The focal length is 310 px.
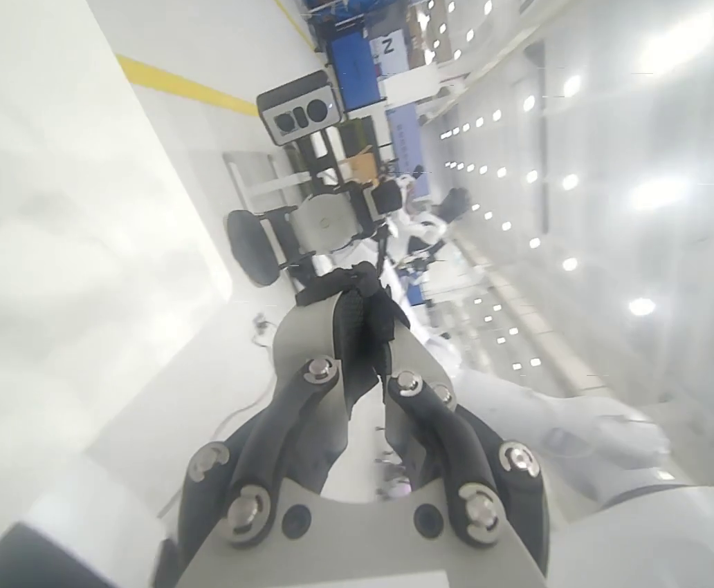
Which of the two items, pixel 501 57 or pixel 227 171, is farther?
pixel 501 57

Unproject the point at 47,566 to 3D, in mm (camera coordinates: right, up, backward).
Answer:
(-492, -438, -506)

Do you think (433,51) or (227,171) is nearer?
(227,171)

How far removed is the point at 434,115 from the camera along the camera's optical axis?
783.9cm

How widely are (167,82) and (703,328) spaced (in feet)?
21.584

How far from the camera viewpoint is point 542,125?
6293mm

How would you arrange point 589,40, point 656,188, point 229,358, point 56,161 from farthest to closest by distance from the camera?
point 589,40, point 656,188, point 229,358, point 56,161

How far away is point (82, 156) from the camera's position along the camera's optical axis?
0.396 m

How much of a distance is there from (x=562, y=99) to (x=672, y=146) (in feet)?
7.456

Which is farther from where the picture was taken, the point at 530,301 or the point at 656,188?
the point at 530,301

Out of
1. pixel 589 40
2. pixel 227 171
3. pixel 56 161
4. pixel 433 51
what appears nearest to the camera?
pixel 56 161

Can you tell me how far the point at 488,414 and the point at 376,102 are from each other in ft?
22.881

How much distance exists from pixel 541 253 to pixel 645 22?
402.5 centimetres

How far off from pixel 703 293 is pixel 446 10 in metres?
7.087

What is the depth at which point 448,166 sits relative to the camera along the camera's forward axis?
810.1 cm

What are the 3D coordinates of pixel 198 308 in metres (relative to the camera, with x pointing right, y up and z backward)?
(-0.264, -0.026, -0.531)

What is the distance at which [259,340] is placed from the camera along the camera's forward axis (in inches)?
73.55

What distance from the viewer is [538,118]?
637.9 cm

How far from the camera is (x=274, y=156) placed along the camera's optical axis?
270.9 cm

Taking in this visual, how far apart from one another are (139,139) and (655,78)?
637.4 centimetres

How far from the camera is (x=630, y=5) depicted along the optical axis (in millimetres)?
4278

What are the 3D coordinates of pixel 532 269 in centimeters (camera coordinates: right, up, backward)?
(435.9, 58.5, -742.4)

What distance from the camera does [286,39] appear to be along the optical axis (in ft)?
12.797
